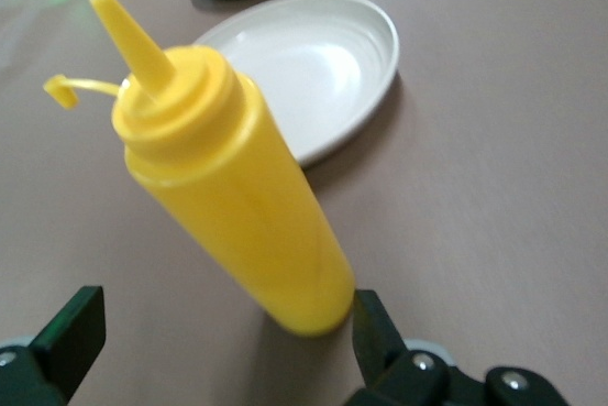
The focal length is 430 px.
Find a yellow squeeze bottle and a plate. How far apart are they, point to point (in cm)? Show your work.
Yellow squeeze bottle: pixel (208, 152), depth ~ 11.5 cm
Plate: pixel (320, 51), depth ~ 34.9 cm
Difference in the image plane ~ 10.0 cm
Depth difference = 34.9 - 11.5 = 23.4 cm
Straight-line distance = sqrt(difference in the image plane**2 + depth difference**2) = sqrt(10.0**2 + 23.4**2) = 25.4 cm
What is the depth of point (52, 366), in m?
0.11
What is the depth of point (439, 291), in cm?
20.0
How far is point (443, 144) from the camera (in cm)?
25.2
